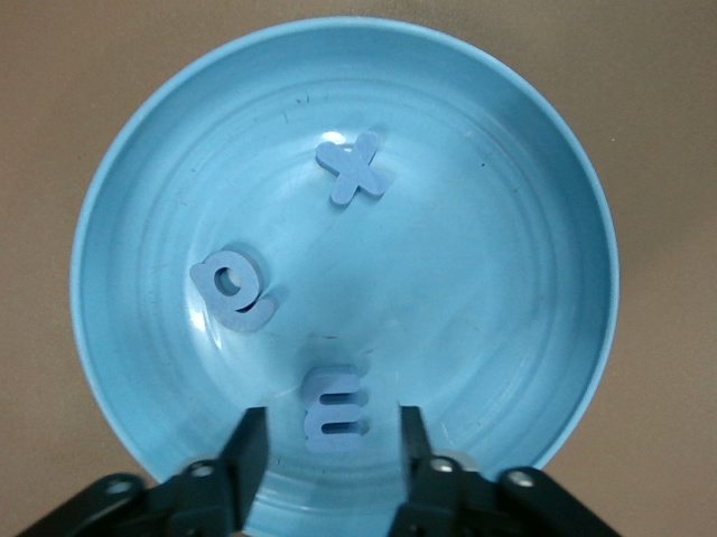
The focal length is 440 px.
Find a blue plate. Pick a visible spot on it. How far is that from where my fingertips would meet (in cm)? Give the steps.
Where the fingertips would meet: pixel (332, 427), depth ~ 16.4 cm
Blue plate: pixel (462, 285), depth ~ 18.0 cm
Ahead = object depth - fingertip depth = 18.0 - 16.4 = 1.6 cm
Right of the fingertips ~ 5.3 cm
Down from the fingertips ~ -5.3 cm
Total distance = sqrt(ahead**2 + right**2 + down**2) = sqrt(1.6**2 + 5.3**2 + (-5.3)**2) = 7.7 cm
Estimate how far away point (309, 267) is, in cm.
17.6
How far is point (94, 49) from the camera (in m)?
0.16
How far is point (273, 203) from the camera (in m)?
0.17
